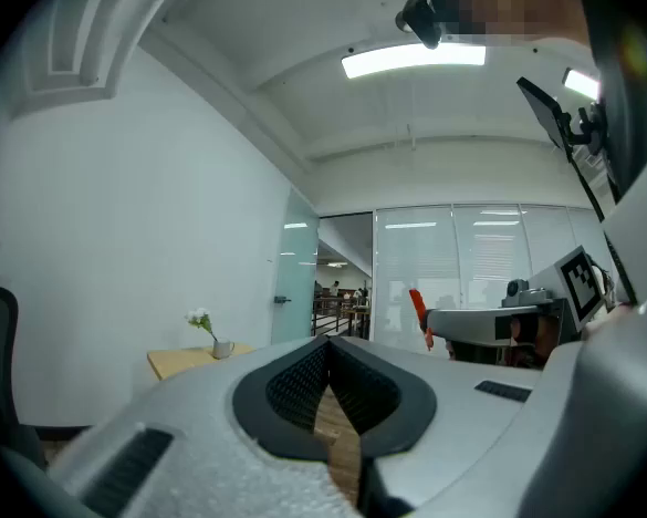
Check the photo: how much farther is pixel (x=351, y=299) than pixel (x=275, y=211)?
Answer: About 1.88 metres.
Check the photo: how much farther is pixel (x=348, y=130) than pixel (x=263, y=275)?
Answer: About 0.48 metres.
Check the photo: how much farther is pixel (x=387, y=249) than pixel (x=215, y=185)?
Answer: About 0.99 metres.
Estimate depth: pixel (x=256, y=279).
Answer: Depth: 1.59 metres.
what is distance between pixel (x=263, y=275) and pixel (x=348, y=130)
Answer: 2.43 metres
